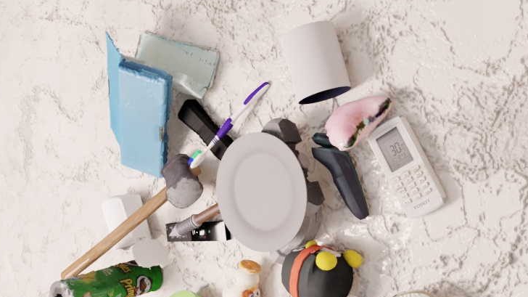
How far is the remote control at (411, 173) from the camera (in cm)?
91.1
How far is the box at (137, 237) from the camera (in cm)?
125.0
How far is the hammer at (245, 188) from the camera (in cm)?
109.3
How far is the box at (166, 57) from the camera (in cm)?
116.4
